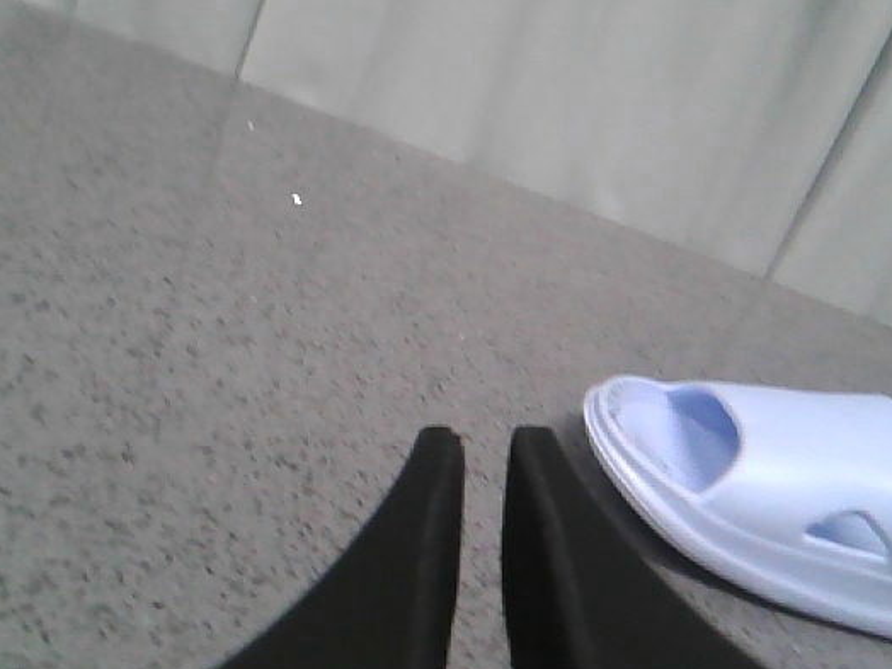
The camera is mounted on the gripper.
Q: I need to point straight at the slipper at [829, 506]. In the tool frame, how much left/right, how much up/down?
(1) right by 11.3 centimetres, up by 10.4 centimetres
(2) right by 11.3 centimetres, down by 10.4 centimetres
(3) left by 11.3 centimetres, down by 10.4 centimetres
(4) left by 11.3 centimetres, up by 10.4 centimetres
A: (2)
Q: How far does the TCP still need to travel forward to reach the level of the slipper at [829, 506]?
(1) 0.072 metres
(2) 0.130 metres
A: (2)
